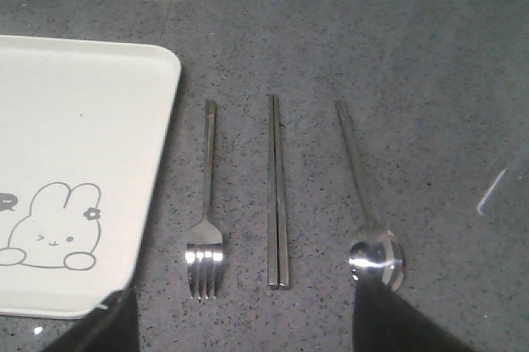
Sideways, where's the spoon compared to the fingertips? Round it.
9 centimeters right.
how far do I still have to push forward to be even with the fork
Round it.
17 centimeters.
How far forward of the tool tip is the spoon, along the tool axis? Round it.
17 centimeters.
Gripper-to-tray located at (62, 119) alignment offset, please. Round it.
15 centimeters left, 0 centimeters up.
